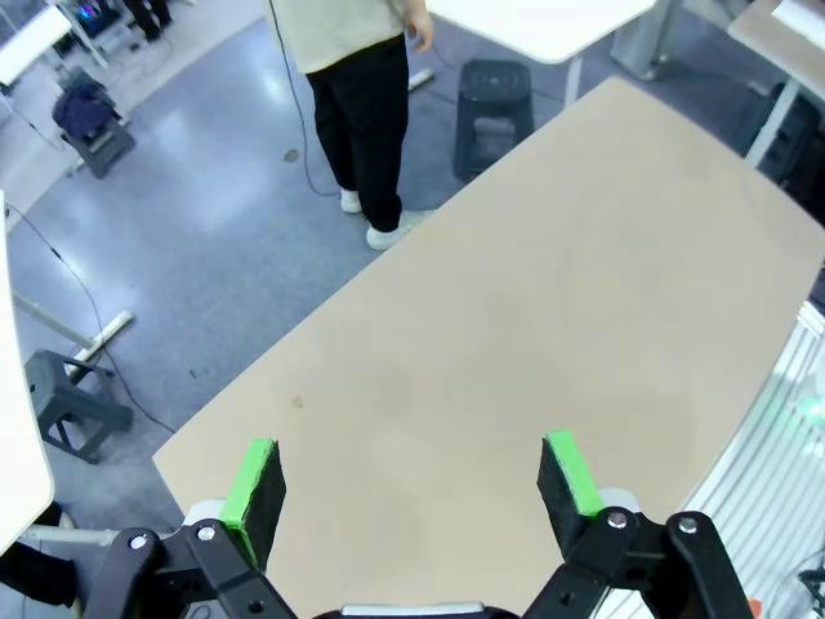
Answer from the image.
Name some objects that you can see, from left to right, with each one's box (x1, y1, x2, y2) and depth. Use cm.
1. dark gray plastic stool: [24, 351, 133, 464], 133.5 cm
2. dark blue cloth: [53, 84, 115, 139], 201.7 cm
3. dark gray plastic stool: [62, 117, 135, 178], 238.8 cm
4. dark gray plastic stool: [454, 61, 534, 181], 156.3 cm

